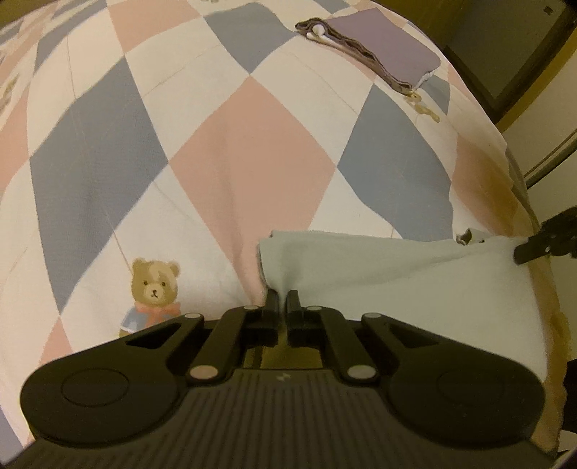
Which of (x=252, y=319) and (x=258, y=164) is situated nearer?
(x=252, y=319)

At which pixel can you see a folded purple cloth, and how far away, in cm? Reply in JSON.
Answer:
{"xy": [386, 50], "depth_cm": 28.8}

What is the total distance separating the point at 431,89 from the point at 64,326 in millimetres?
500

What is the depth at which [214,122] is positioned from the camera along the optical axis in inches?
8.22

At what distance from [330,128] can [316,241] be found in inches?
4.56

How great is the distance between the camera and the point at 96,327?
12.6 centimetres

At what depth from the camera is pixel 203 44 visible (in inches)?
9.38

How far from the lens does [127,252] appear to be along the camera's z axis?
0.152m

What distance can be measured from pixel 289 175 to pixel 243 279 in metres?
0.088

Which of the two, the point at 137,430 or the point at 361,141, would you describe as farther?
the point at 361,141

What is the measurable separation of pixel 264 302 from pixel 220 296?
0.091ft

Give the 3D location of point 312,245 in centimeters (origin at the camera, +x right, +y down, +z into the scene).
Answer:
(1.9, 1.0, 17.3)

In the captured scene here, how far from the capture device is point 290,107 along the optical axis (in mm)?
232

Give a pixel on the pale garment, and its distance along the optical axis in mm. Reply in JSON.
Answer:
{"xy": [396, 285], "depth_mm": 167}

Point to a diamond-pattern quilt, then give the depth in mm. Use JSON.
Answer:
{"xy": [252, 152], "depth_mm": 207}

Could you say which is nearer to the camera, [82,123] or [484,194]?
[82,123]

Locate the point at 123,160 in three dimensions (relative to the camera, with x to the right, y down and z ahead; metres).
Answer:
(-0.123, -0.053, 0.175)

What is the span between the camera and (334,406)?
1.91 inches

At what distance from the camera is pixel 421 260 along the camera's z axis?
0.582 feet

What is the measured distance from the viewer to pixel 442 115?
284 millimetres
